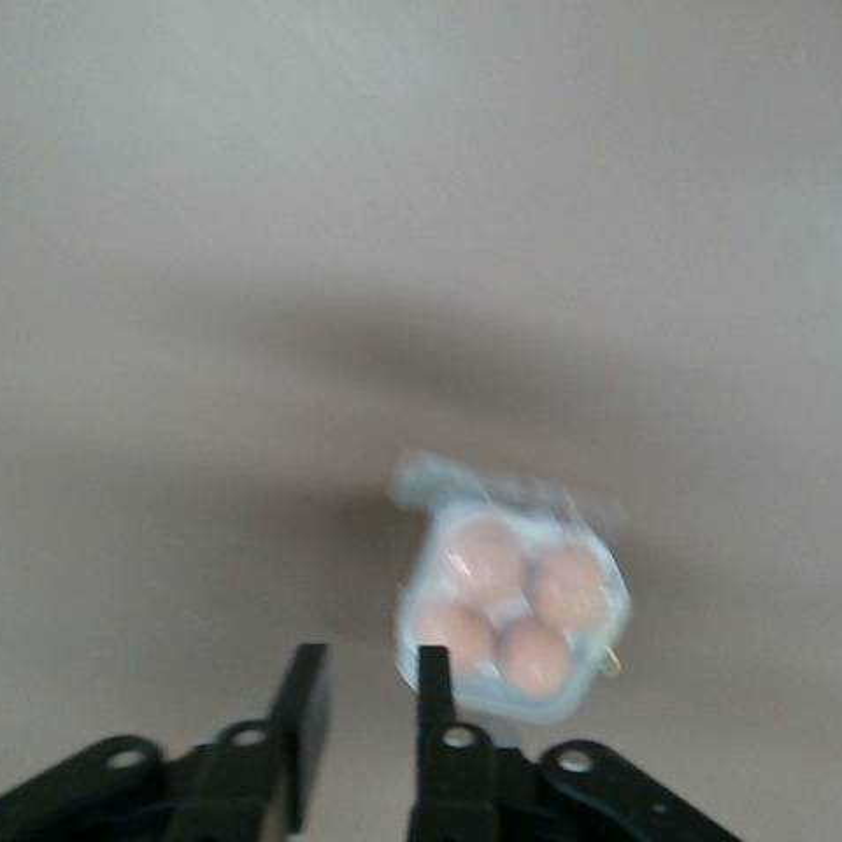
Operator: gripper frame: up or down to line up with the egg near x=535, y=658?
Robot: down
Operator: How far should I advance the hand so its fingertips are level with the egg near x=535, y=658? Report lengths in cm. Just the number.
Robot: 18.5
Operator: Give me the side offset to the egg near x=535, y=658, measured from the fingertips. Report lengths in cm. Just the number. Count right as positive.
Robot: +7.4
